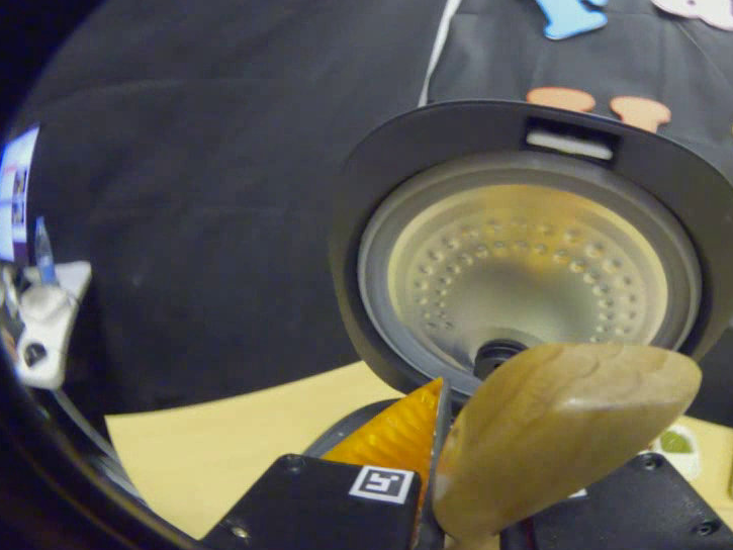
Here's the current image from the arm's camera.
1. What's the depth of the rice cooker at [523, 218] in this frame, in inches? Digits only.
4.8
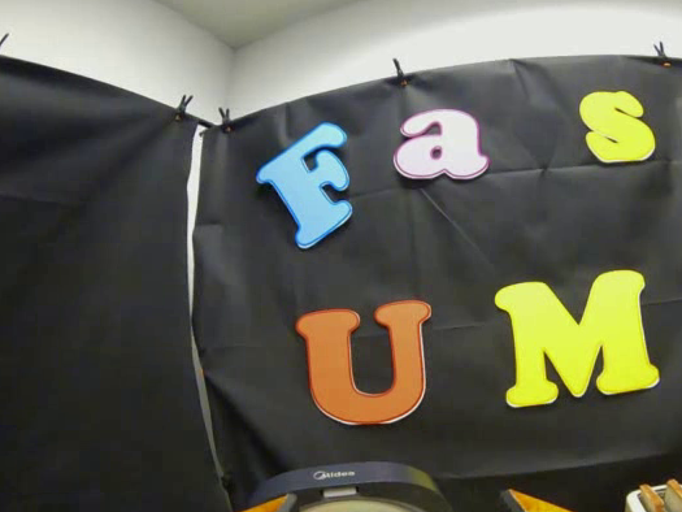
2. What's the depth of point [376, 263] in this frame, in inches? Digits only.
36.4
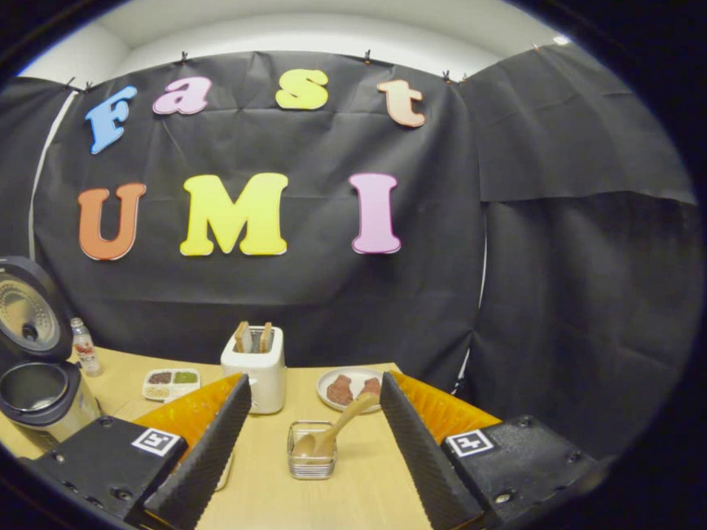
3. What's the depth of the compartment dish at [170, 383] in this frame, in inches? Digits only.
18.7
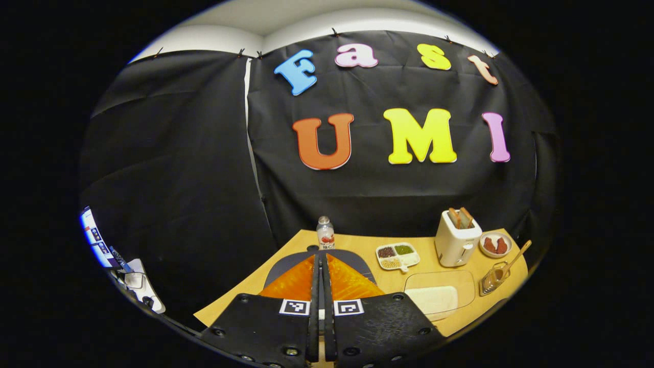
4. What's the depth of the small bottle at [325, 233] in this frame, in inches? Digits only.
20.0
